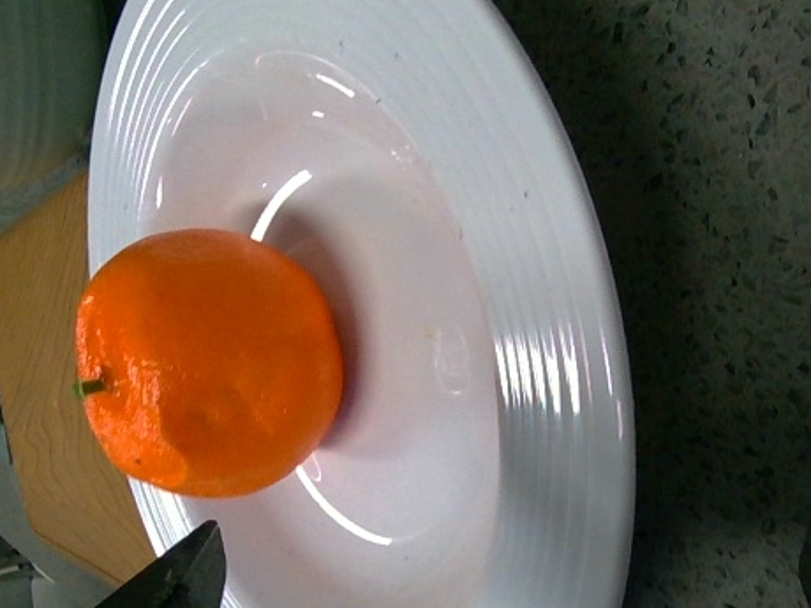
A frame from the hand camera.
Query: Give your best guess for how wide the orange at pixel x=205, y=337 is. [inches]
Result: Something like 2.5 inches.
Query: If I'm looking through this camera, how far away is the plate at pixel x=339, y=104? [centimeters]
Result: 16.1 centimeters.
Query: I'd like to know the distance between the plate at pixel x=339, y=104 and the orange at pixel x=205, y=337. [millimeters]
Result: They're about 62 millimeters apart.
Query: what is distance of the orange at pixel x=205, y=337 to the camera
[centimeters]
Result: Its depth is about 16.3 centimeters.
